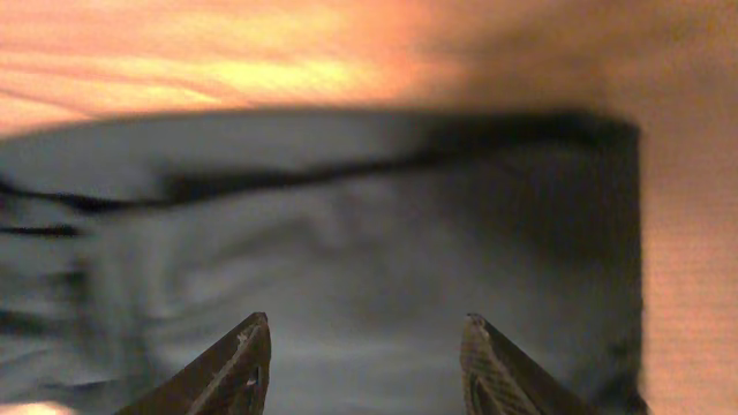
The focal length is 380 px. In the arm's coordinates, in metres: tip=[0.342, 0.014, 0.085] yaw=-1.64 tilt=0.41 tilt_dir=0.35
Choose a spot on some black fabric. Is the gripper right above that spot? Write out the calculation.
Black fabric: at (367, 224)
Where the gripper would land: (399, 264)
Error right in the image ≈ -0.017 m
Error up in the image ≈ 0.020 m
Image right, in the arm's axes = (cos(yaw), sin(yaw)) = (cos(-1.64), sin(-1.64)) = (-0.069, -0.998)
Image up, in the arm's axes = (-sin(yaw), cos(yaw)) = (0.998, -0.069)
Move = error right × image right + error up × image up = -0.017 × (-0.069, -0.998) + 0.020 × (0.998, -0.069) = (0.021, 0.016) m
New position = tip + move = (0.342, 0.014) + (0.021, 0.016) = (0.363, 0.030) m
Length of the move = √(0.021² + 0.016²) = 0.026 m
Lined up (within 0.02 m)? 0.026 ≥ 0.02, so no
